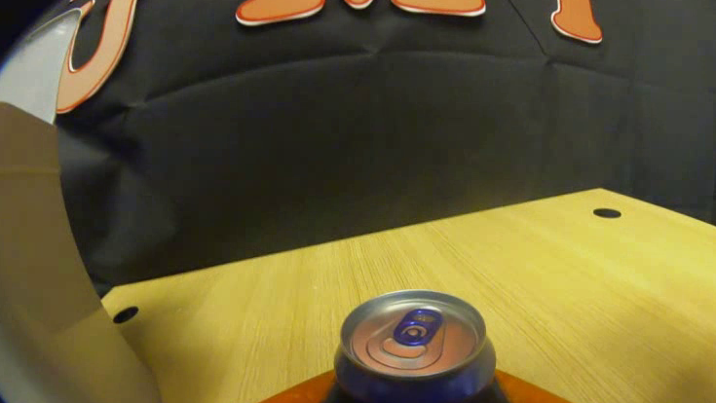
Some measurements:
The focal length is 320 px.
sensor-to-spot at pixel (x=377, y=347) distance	10.0 cm.
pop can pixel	(x=415, y=371)
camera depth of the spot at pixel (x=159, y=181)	44.1 cm.
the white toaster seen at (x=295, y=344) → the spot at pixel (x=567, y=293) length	No white toaster in view.
